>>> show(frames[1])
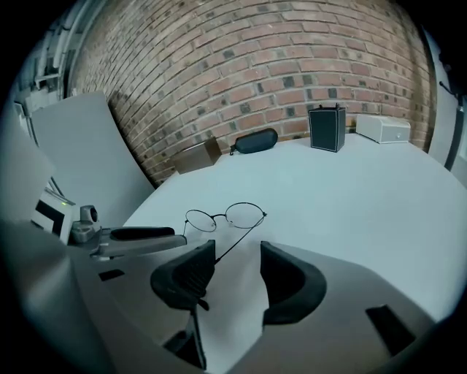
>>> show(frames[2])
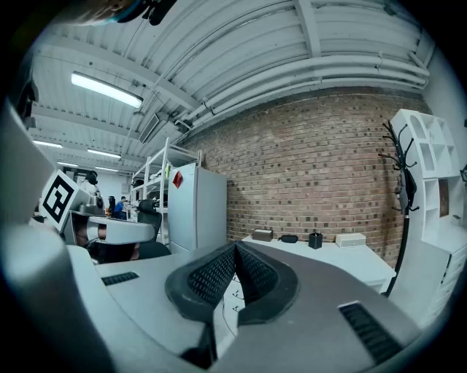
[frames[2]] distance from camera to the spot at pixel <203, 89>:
143 centimeters
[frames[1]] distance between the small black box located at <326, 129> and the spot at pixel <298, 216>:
26 centimeters
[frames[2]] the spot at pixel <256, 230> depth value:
119 centimeters
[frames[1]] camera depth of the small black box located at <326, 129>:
23 centimeters
